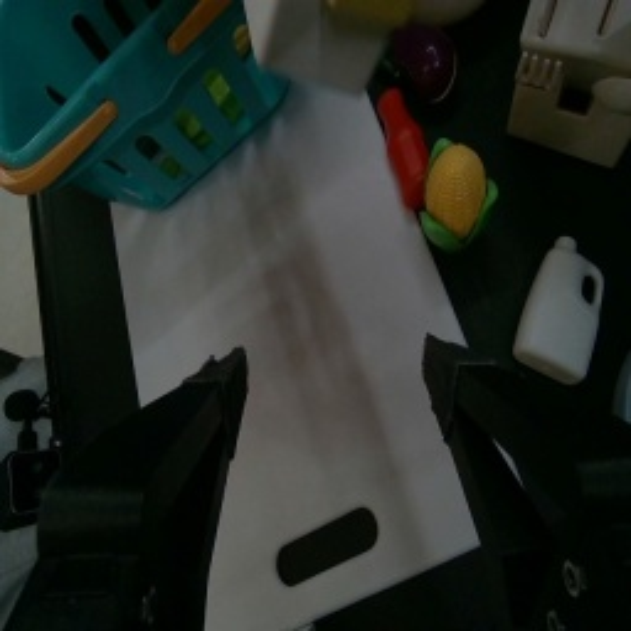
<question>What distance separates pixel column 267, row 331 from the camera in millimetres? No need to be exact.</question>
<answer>334 mm</answer>
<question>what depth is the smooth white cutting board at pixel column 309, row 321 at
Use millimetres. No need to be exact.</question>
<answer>321 mm</answer>
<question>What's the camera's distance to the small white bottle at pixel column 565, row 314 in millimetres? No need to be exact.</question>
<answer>233 mm</answer>
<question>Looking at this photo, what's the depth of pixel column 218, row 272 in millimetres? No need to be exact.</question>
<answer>367 mm</answer>
